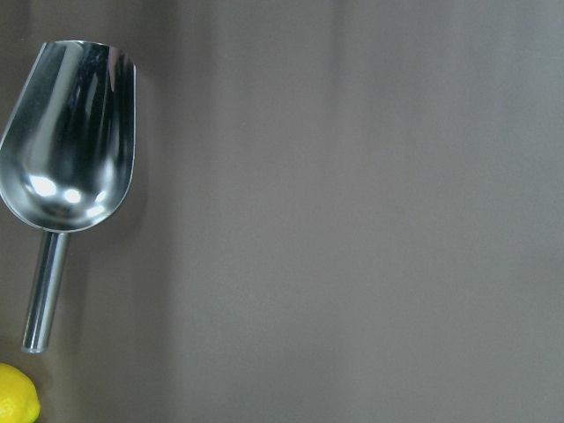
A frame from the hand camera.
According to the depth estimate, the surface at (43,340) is 0.305 meters from the camera.
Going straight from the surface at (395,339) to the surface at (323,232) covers 0.124 meters.
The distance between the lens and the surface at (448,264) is 0.367 meters.
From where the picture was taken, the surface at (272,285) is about 0.362 meters away.
